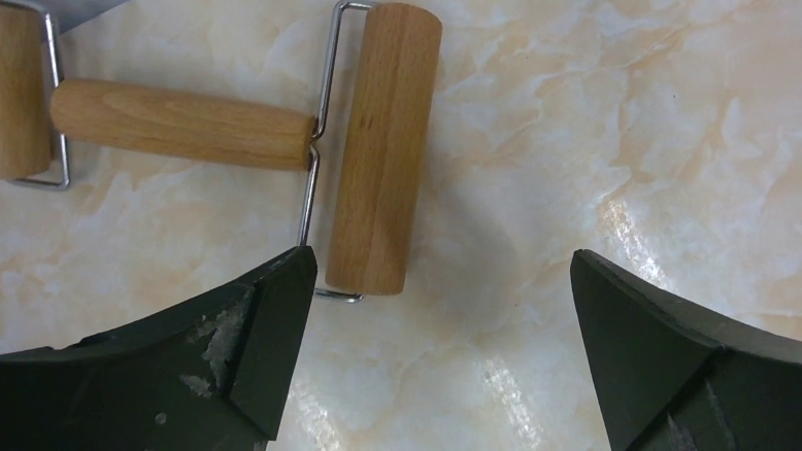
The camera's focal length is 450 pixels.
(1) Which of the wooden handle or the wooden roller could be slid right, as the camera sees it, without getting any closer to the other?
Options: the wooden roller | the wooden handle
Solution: the wooden roller
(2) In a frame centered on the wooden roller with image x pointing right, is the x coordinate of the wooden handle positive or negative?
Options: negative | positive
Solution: negative
